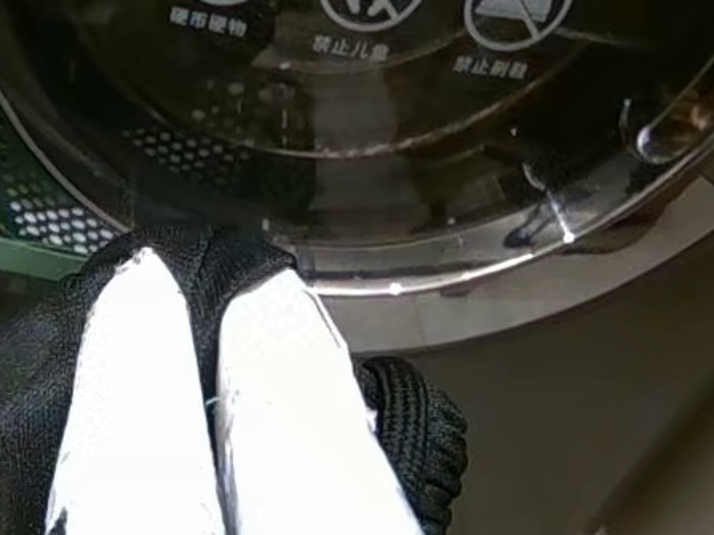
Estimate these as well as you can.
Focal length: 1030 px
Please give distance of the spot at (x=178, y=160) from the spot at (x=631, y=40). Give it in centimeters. around 24.2 centimeters
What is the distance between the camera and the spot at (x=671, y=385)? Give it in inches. around 30.6 inches
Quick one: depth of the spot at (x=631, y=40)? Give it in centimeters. around 58.3 centimeters
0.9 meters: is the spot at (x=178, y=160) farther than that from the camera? no
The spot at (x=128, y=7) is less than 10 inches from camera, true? no
